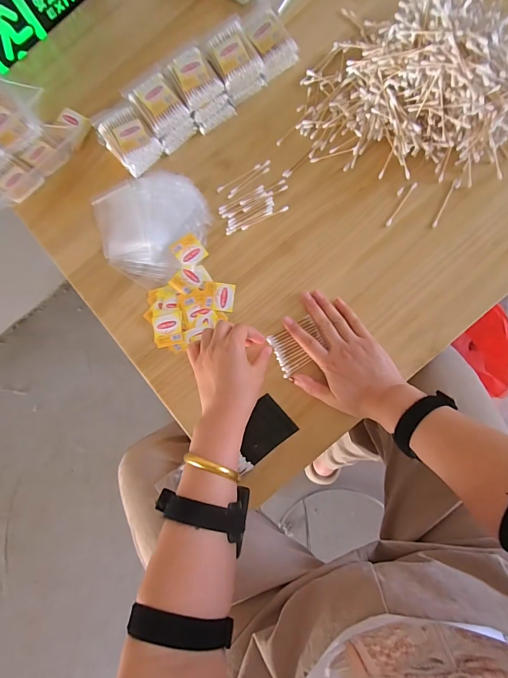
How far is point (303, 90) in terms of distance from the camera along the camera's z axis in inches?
20.01

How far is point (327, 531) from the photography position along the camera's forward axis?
2.981 feet

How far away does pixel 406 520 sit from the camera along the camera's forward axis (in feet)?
1.472

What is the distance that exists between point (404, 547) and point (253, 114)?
1.991 ft

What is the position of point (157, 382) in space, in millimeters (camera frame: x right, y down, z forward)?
(-138, 62, 499)

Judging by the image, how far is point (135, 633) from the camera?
0.286m

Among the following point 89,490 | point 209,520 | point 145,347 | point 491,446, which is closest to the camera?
point 491,446

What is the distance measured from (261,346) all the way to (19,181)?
1.400 feet

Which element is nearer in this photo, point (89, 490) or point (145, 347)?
point (145, 347)

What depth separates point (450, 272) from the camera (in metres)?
0.463

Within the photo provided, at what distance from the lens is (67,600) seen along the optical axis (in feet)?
3.121

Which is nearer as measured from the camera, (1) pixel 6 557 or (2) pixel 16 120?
(2) pixel 16 120

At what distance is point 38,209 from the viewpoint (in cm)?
53.6

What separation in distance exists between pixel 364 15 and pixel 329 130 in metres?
0.181

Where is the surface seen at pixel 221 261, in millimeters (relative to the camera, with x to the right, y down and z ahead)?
(-47, -111, 502)

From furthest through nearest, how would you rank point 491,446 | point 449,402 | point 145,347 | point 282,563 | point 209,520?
point 145,347 → point 282,563 → point 449,402 → point 209,520 → point 491,446

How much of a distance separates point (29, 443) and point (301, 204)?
0.995 metres

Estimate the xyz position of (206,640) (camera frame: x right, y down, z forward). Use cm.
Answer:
(-3.9, 24.8, 29.0)

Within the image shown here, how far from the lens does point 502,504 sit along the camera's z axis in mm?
260

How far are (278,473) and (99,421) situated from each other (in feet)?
2.398

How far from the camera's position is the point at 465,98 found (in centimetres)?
40.5
